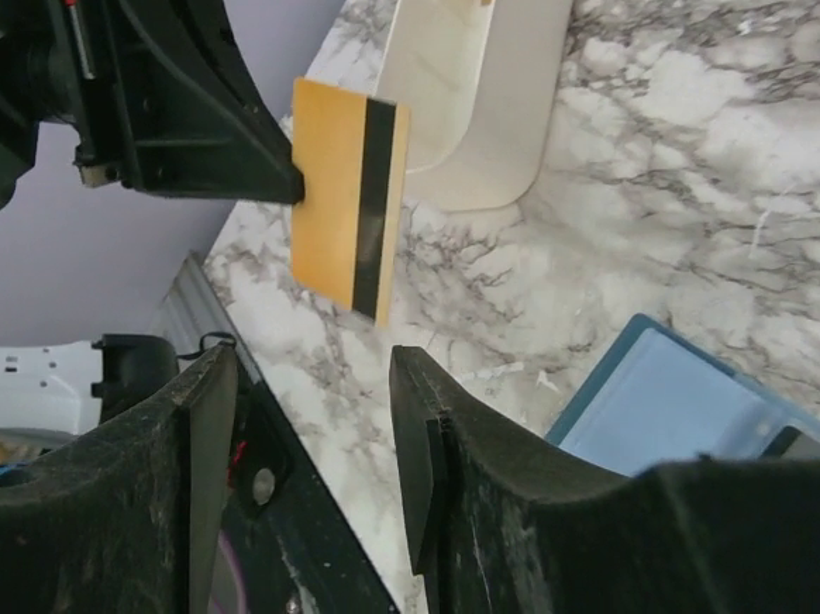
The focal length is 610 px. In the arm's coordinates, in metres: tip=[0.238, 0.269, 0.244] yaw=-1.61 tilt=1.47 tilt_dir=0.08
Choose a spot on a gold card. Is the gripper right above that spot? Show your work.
Gold card: pixel (348, 127)
Where the gripper would land: (690, 486)
Offset right in the picture: about -0.006 m
Offset up in the picture: about 0.093 m
Picture right, in the arm's axes = (cos(yaw), sin(yaw)) = (cos(-1.61), sin(-1.61)) = (-0.039, -0.999)
Picture up, in the arm's axes = (-sin(yaw), cos(yaw)) = (0.999, -0.039)
Move = offset right * picture right + offset up * picture up = -0.006 * (-0.039, -0.999) + 0.093 * (0.999, -0.039) = (0.093, 0.002) m
Target = tip + move = (0.238, 0.269) + (0.093, 0.002) = (0.331, 0.271) m
Length of the move = sqrt(0.093^2 + 0.002^2) = 0.093 m
Lined up (within 0.02 m)? 0.093 >= 0.02, so no
